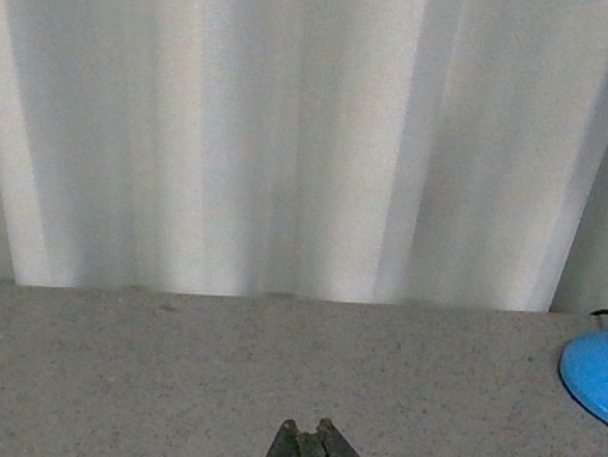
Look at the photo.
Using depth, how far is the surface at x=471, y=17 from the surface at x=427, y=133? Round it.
9cm
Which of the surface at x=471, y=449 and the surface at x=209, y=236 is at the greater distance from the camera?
the surface at x=209, y=236
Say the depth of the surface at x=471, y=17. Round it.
54cm
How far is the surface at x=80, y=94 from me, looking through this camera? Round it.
54cm
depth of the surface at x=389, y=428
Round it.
48cm
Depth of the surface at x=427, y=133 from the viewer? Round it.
56cm
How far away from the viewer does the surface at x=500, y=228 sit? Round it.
62cm
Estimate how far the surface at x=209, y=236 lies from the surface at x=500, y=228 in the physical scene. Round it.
26cm
